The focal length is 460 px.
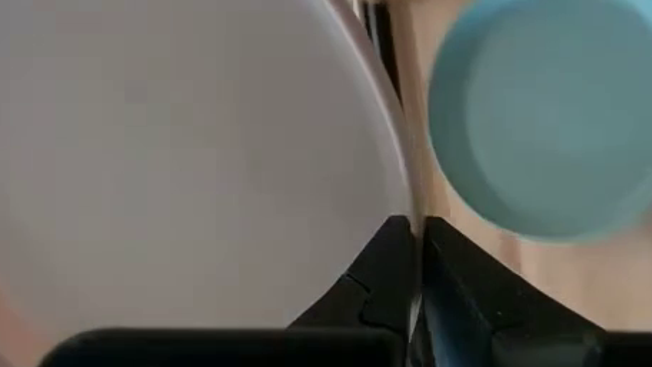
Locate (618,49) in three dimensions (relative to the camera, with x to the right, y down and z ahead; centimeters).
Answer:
(18.4, -8.4, 26.7)

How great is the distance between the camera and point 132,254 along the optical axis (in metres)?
0.16

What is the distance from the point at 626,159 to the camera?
27.2 cm

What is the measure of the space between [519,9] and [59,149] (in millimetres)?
296

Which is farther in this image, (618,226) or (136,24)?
(618,226)

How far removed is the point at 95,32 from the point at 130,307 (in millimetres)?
89

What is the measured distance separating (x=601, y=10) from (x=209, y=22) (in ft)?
0.87

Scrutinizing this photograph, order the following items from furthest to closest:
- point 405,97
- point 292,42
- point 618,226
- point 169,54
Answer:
1. point 405,97
2. point 618,226
3. point 169,54
4. point 292,42

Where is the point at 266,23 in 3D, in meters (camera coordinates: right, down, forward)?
(-0.014, -0.038, 0.110)

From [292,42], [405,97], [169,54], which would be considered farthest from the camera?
[405,97]

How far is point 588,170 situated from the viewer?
0.956 ft

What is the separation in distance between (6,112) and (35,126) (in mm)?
10

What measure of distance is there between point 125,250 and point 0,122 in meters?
0.06

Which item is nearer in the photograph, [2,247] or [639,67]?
[2,247]

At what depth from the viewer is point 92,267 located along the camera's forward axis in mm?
169

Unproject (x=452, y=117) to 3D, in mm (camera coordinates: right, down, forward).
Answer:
(103, -53, 363)

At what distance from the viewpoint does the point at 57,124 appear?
155 mm

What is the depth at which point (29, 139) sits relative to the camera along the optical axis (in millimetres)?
160

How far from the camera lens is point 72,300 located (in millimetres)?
173

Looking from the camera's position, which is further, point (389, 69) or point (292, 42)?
point (389, 69)

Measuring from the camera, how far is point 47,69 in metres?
0.15

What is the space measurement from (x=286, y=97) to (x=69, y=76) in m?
0.07

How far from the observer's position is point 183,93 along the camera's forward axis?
0.13 meters
